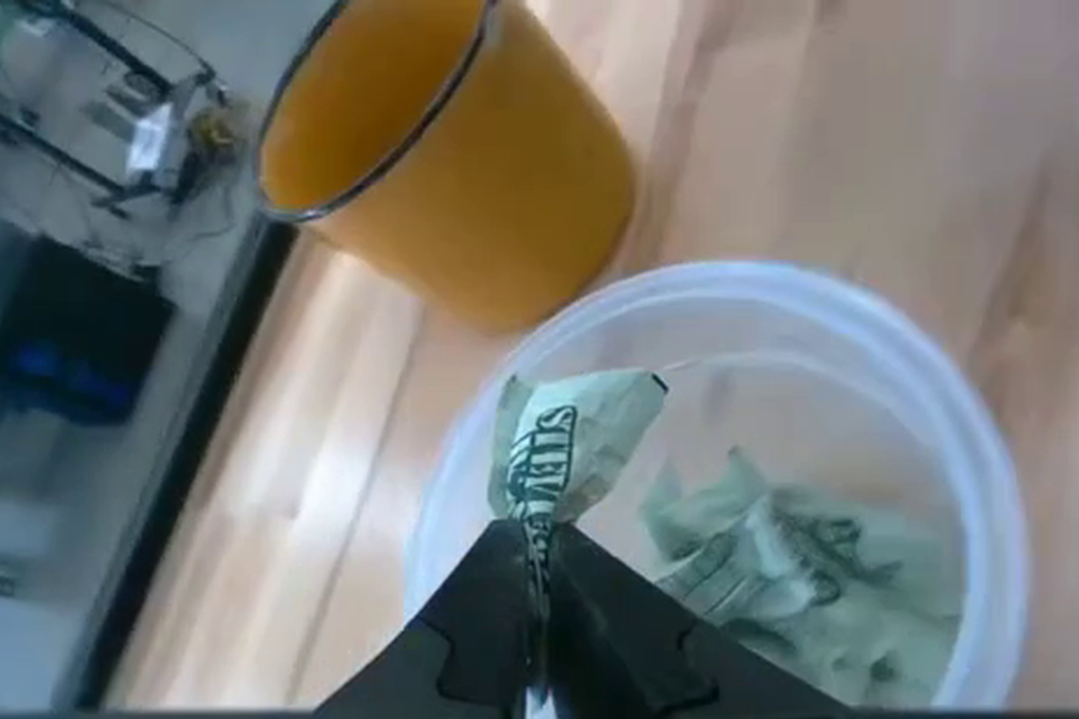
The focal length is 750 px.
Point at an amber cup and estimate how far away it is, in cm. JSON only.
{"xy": [439, 151], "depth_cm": 21.0}
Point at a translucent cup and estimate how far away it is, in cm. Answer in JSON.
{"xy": [924, 485], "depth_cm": 17.8}
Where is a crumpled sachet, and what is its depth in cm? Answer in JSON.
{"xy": [534, 523], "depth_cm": 10.5}
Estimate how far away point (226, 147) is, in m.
2.87
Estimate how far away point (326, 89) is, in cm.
27.7
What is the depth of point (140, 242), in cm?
295.8
